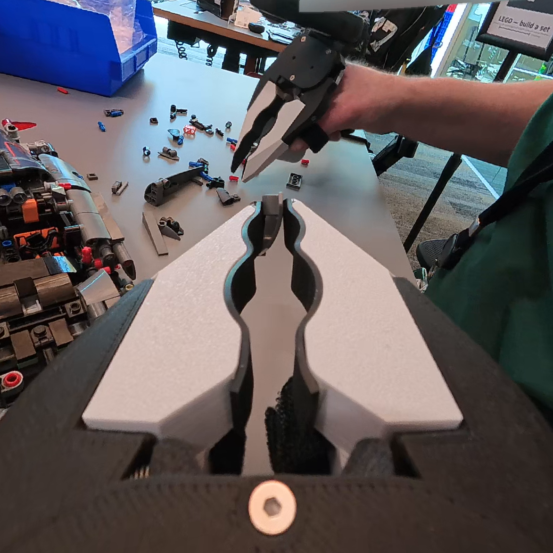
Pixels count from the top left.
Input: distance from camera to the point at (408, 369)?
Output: Roughly 7 centimetres
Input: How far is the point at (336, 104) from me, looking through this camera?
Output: Roughly 37 centimetres
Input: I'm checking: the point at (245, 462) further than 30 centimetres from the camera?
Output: No
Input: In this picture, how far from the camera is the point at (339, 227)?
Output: Roughly 39 centimetres
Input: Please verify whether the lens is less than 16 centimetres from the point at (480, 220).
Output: No
